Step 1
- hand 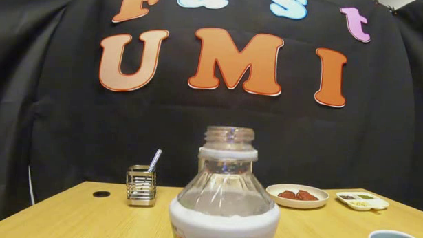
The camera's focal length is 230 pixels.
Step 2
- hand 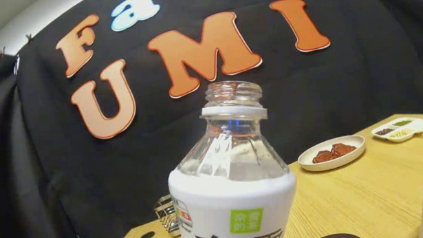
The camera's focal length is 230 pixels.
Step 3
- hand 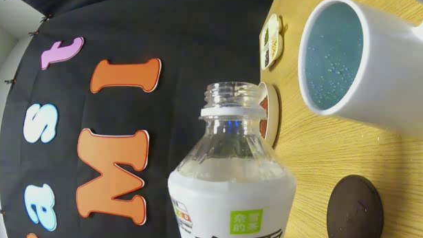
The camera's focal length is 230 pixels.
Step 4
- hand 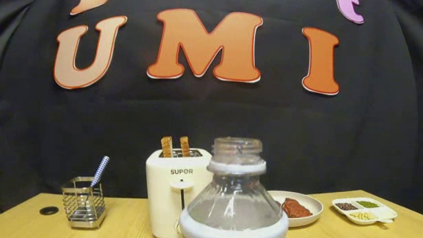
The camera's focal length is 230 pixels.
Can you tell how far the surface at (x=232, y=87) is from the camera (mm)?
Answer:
626
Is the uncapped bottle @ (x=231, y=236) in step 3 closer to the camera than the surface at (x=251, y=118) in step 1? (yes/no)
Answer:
yes
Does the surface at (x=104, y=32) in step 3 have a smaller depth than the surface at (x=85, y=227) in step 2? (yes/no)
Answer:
no
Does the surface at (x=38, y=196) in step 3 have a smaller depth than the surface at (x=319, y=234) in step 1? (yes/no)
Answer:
no
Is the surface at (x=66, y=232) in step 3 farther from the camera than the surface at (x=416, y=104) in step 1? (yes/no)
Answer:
no
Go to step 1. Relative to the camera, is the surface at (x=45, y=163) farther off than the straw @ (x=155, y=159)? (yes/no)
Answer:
yes
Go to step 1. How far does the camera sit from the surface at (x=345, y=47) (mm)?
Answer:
853
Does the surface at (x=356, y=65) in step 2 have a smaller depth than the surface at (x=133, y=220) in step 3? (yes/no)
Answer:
no
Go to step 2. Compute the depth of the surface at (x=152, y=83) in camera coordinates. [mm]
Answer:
737
